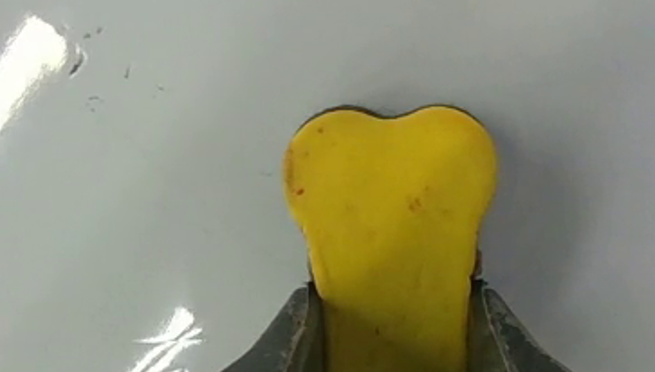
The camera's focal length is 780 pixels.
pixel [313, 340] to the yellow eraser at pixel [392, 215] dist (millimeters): 28
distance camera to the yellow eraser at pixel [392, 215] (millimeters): 133
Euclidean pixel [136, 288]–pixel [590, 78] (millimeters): 97
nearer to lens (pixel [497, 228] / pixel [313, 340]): pixel [313, 340]
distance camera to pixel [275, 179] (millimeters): 151
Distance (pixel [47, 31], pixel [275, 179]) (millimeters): 48
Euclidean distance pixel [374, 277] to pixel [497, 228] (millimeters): 32
